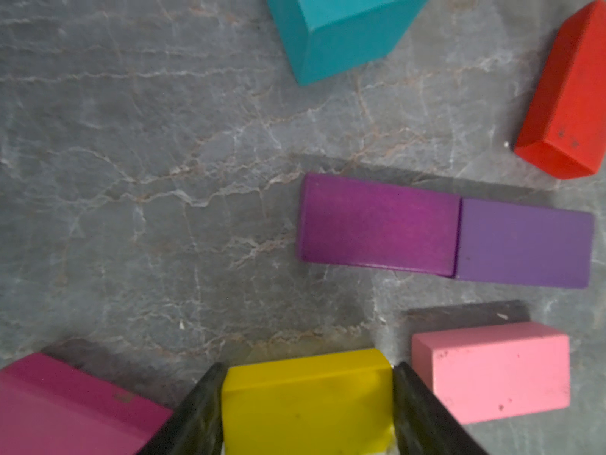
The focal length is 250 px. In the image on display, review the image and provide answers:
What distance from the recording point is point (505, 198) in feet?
0.368

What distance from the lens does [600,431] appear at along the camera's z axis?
0.119 metres

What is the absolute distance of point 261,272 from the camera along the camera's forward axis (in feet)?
0.326

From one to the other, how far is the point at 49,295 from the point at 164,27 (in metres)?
0.099

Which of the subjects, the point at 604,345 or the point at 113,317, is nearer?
the point at 113,317

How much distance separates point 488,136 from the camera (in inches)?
4.37

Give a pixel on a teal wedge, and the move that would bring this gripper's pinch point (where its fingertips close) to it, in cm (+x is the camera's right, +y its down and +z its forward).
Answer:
(340, 35), offset (1.0, -10.7, -1.6)

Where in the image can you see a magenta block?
[53, 406]

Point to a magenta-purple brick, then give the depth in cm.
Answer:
(378,225), 9.0 cm

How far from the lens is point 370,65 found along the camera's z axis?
0.341ft

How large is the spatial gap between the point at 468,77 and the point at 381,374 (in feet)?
0.394

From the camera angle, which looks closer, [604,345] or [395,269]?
[395,269]

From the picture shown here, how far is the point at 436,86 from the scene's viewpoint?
0.108 meters

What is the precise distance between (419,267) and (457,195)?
0.029m

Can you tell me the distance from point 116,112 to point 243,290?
0.076m

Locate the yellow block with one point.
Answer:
(307, 410)

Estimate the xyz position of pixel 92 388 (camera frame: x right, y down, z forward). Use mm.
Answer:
(-70, 50, 86)

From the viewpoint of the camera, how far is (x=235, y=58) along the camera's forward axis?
0.098m

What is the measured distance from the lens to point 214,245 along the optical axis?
0.097 meters

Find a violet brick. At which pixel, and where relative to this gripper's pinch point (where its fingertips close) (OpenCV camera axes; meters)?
(524, 242), offset (0.084, -0.046, 0.002)

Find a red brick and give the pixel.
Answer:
[580, 90]

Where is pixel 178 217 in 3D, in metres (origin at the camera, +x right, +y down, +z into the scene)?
(-0.046, -0.004, 0.096)
